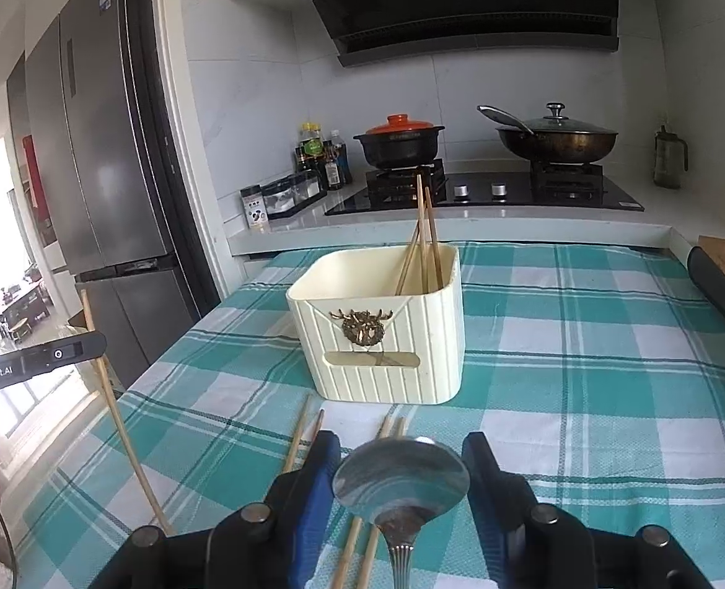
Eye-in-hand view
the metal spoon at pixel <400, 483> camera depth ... 105 millimetres
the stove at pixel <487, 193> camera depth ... 856 millimetres
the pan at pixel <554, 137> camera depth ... 724 millimetres
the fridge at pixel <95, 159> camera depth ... 937 millimetres
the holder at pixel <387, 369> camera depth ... 359 millimetres
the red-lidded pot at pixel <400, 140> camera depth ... 921 millimetres
